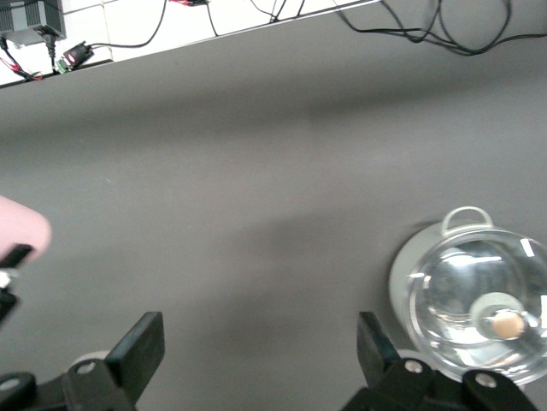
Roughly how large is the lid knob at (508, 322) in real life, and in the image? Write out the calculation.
Actual size ~ 3.7 cm
Opposite edges: (508, 310), (508, 339)
Size in the image = 339 - 310 = 29 px
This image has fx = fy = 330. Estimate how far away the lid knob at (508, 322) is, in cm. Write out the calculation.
Distance = focal length * actual size / size in the image = 330 * 3.7 / 29 = 42.1 cm
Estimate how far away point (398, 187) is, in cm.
62.9
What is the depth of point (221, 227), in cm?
68.6
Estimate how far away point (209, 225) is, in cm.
69.0
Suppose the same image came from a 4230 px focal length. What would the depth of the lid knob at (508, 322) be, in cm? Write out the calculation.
Distance = focal length * actual size / size in the image = 4230 * 3.7 / 29 = 539.7 cm
